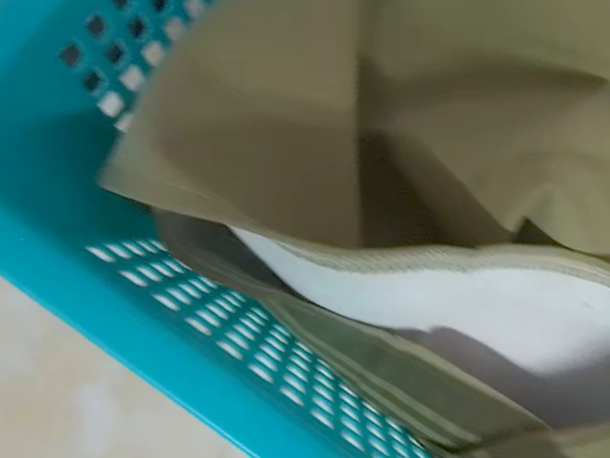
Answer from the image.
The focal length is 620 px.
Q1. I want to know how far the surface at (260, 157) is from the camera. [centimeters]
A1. 20.0 cm

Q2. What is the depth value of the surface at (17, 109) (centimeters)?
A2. 17.9 cm

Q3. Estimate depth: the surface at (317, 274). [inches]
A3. 7.0 in

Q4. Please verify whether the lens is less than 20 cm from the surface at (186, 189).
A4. yes

